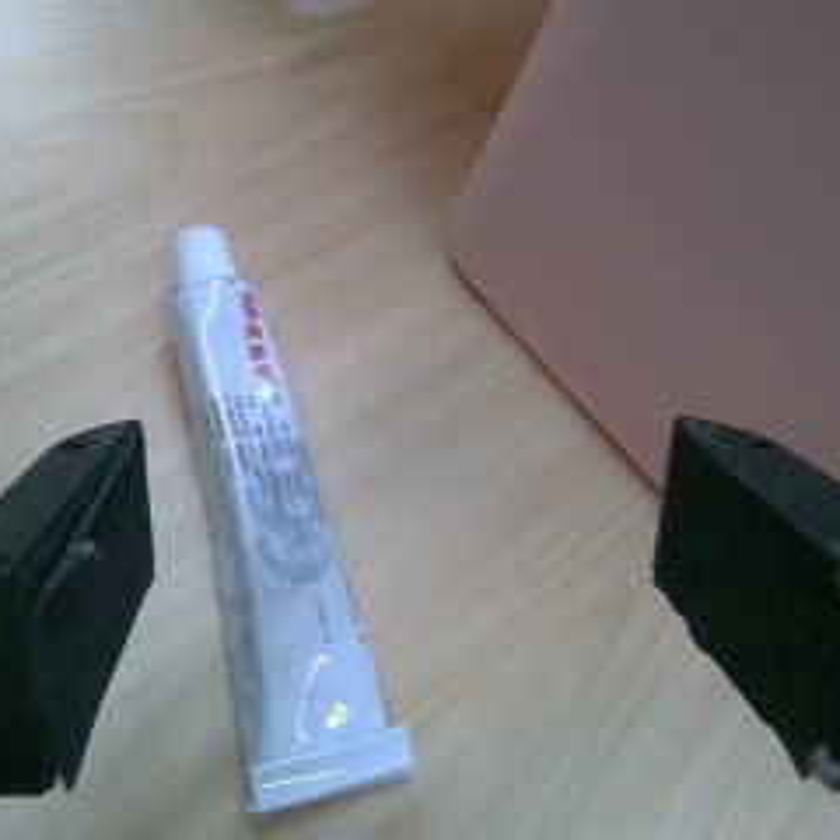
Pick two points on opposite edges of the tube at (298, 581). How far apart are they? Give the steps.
True size ≈ 10.6 cm
Opposite edges: (249, 286), (335, 797)
Apparent size = √((335 − 249)² + (797 − 286)²) = 518 px
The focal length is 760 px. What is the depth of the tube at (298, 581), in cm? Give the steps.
Distance from the camera = focal length × true size ÷ apparent size = 760 × 10.6 ÷ 518 = 15.6 cm
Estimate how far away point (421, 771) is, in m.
0.149
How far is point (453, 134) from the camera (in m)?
0.243
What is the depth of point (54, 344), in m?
0.174
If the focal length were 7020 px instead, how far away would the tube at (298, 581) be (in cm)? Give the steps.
Distance from the camera = focal length × true size ÷ apparent size = 7020 × 10.6 ÷ 518 = 143.7 cm
